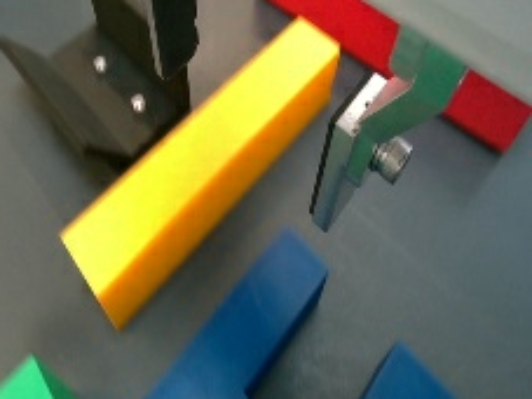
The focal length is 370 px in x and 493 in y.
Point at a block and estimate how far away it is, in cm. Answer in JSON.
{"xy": [139, 231], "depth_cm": 19.5}
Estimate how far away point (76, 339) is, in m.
0.21
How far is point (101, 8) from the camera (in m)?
0.30
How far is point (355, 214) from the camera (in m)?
0.24
